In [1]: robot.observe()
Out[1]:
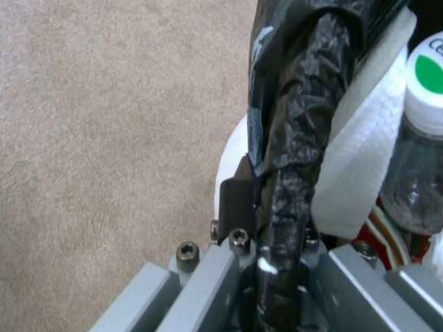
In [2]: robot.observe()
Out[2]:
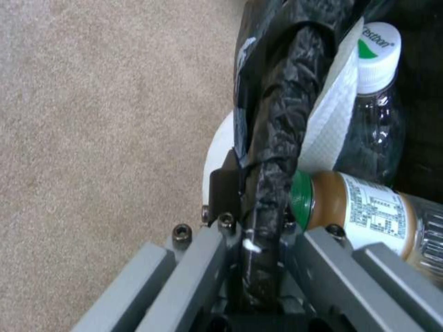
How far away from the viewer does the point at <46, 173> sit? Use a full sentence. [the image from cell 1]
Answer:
Along the camera's viewing axis, the point at <46, 173> is 477 mm out.
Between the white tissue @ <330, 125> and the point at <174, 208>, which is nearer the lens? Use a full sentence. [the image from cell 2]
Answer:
Between the point at <174, 208> and the white tissue @ <330, 125>, the one that comes first in depth is the white tissue @ <330, 125>.
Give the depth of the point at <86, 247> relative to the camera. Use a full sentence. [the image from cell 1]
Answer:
The point at <86, 247> lies at roughly 455 mm from the camera.
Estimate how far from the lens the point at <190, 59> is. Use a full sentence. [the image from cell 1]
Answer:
The picture puts the point at <190, 59> at a depth of 685 mm.
